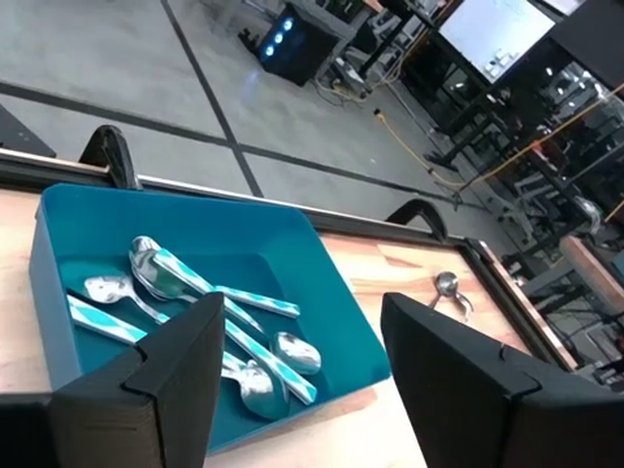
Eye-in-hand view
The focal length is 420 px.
- Which side edge, right or left, could the smooth turquoise plastic spoon handle at 100,323 reach with the shorter sideways trip? Format: JSON
- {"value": "left"}
- To approach the smooth turquoise plastic spoon handle at 100,323, should a gripper at the image's centre head right or left in the picture? Format: JSON
- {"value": "left"}
